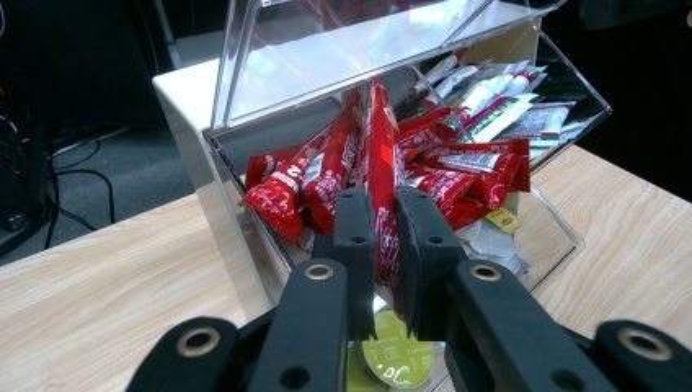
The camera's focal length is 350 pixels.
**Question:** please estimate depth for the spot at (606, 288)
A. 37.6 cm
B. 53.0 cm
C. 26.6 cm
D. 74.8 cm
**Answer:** A

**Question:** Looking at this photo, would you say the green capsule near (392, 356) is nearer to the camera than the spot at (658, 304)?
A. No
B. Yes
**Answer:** B

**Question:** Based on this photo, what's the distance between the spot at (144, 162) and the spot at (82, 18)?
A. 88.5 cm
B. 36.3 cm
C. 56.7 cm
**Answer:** C

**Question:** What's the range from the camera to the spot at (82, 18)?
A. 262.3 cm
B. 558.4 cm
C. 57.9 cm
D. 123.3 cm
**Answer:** D

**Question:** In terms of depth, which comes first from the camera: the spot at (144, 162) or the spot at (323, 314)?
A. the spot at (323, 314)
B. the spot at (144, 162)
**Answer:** A

